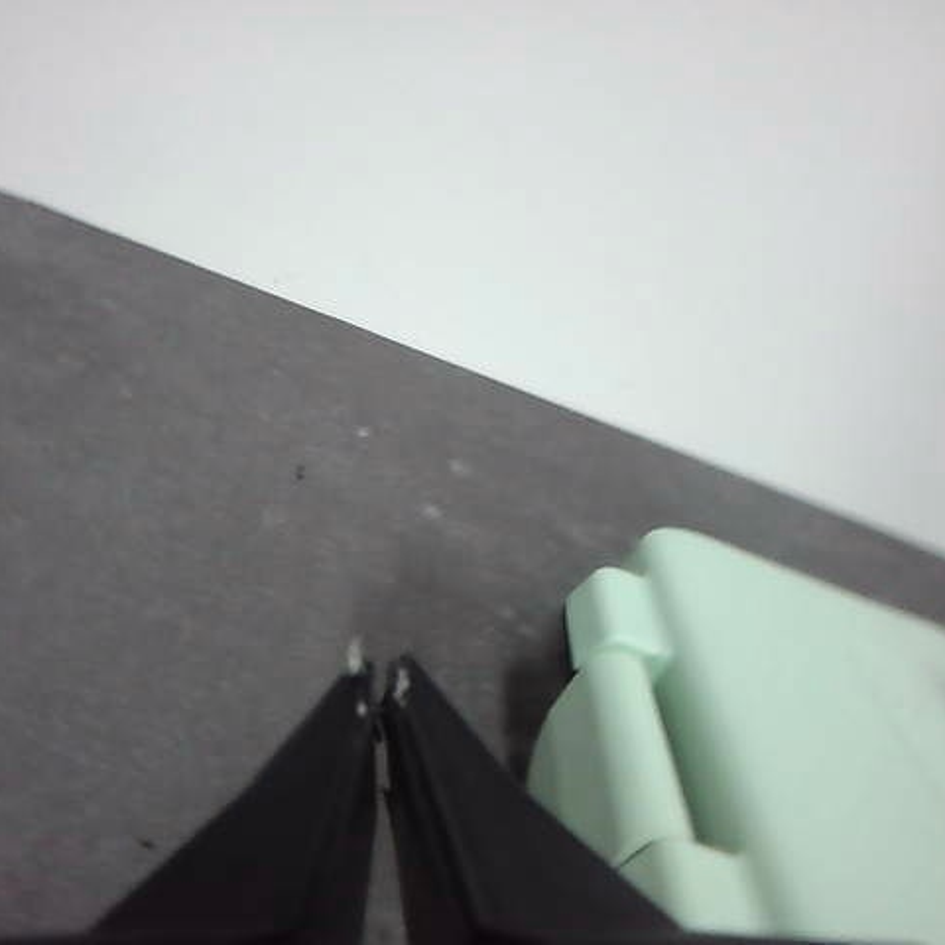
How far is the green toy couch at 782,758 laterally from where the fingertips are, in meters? 0.109 metres right
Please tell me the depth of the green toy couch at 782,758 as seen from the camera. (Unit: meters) about 0.246 metres
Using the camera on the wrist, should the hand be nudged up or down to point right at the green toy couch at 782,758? down
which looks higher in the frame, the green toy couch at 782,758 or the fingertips the fingertips
